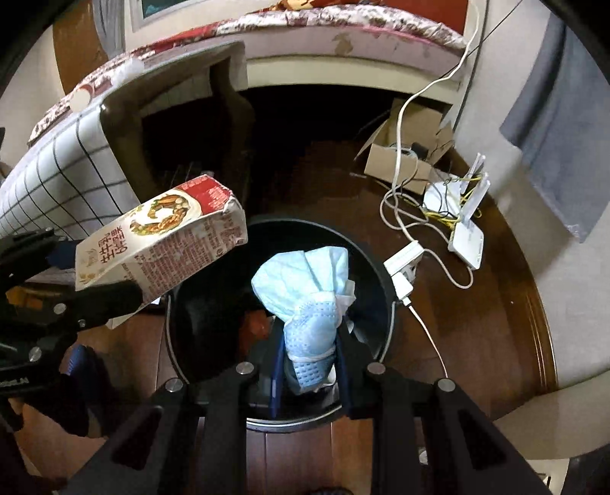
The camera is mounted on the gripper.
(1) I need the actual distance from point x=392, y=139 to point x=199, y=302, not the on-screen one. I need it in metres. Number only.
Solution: 0.834
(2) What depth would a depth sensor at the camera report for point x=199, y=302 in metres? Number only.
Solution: 0.270
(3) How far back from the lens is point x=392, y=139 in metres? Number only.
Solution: 0.751
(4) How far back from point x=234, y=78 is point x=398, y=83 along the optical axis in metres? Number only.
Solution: 0.099
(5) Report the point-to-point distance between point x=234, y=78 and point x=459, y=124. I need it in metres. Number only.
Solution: 0.802
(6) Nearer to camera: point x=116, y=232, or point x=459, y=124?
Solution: point x=116, y=232
